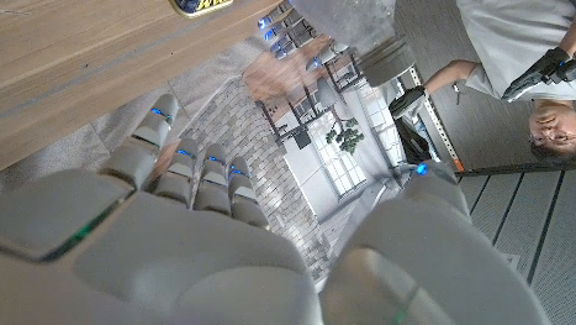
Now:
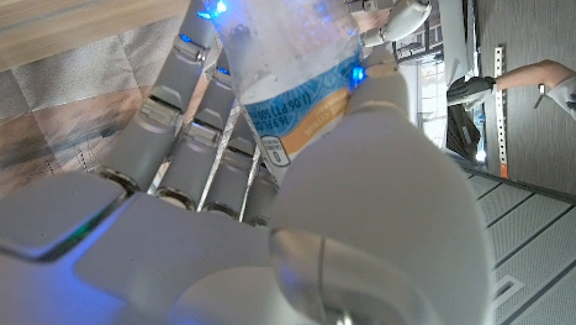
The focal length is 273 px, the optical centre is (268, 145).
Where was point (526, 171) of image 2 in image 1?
[475, 158]
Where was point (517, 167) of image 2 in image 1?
[467, 158]
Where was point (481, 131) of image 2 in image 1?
[427, 138]
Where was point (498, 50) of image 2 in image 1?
[412, 70]
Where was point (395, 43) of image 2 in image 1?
[332, 77]
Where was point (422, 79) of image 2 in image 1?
[364, 100]
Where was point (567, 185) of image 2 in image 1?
[511, 158]
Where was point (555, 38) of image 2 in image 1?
[449, 46]
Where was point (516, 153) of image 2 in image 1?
[461, 147]
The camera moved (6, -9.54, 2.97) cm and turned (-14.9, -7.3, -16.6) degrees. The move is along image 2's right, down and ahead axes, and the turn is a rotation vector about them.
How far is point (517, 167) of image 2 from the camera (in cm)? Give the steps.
Same point in image 1: (467, 158)
Lens distortion: small
Without the rotation = (467, 158) rotated by (14.9, 7.3, 16.6) degrees = (521, 153)
Shift in y = 153 - 167 = -14 px
Pixels from centre = 153 - 145 = 8 px
Depth = (focal length * move down - pixels from centre * move ahead) / shift = (273 * (-9.54) - 8 * 2.97) / (-14) = (-2604.42 - 23.76) / (-14) = -2628.18 / (-14) = 187.7 cm
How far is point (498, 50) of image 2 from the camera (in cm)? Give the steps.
Same point in image 1: (412, 70)
Lens distortion: small, but non-square pixels can throw off triangulation
Depth ≈ 170.6 cm
